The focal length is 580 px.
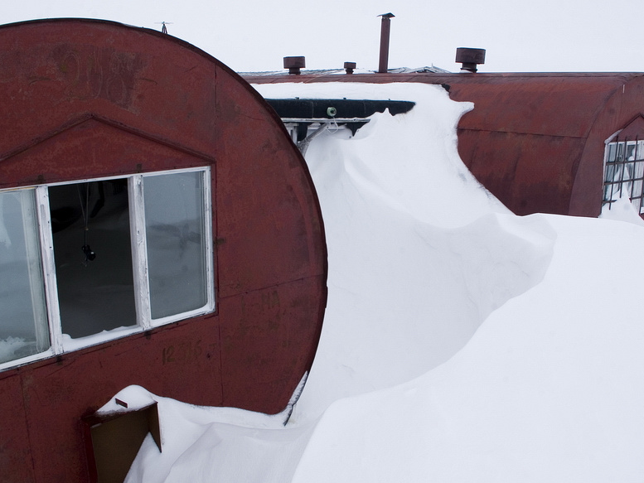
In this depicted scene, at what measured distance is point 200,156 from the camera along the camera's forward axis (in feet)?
14.6

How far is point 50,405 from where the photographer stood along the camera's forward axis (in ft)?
13.0

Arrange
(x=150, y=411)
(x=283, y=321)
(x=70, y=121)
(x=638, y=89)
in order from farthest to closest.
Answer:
(x=638, y=89) → (x=283, y=321) → (x=150, y=411) → (x=70, y=121)

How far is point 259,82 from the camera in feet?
49.3

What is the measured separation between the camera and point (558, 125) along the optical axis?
26.8ft

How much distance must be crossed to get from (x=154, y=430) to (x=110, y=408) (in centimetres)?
40

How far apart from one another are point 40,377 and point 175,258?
123 cm

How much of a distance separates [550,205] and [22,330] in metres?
6.78

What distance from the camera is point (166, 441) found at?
445 cm

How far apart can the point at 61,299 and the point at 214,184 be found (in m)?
2.44

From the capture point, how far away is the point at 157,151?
421 centimetres

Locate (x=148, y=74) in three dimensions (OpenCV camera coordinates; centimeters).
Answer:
(-123, -119, 413)

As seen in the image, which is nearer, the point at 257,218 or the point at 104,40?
the point at 104,40

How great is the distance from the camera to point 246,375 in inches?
202

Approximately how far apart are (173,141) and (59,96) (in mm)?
831

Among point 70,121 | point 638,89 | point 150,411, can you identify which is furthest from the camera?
point 638,89

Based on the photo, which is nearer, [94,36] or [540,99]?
[94,36]

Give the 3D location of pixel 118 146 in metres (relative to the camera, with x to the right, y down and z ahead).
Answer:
(-1.41, -0.66, 4.01)

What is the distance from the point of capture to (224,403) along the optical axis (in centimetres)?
504

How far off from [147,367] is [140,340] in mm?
242

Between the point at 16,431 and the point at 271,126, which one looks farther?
the point at 271,126

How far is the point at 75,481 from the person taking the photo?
4162mm

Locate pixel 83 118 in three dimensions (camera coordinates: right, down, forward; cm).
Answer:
(-156, -80, 381)
